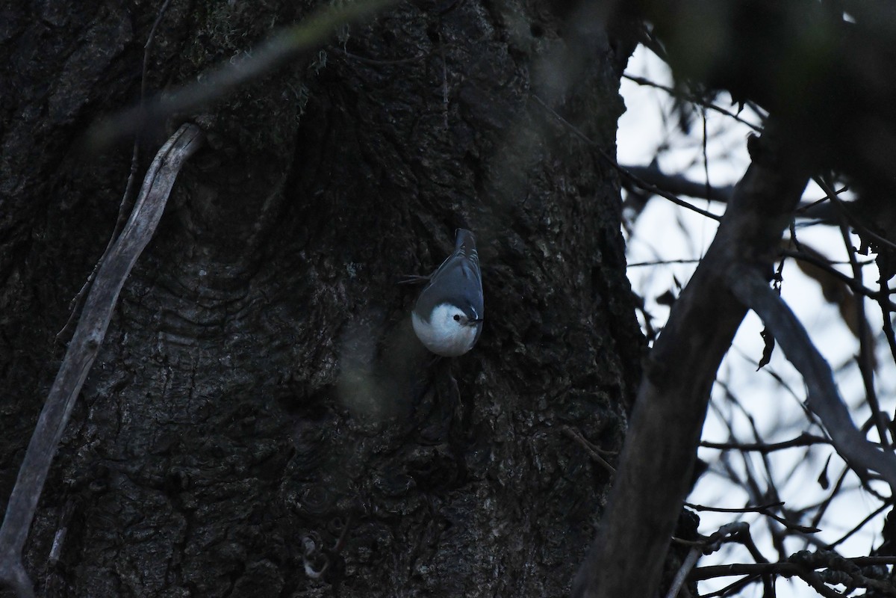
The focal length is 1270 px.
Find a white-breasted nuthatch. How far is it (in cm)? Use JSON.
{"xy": [452, 302], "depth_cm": 111.7}
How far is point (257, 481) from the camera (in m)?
1.116
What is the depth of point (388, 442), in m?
1.136
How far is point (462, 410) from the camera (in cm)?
115.6
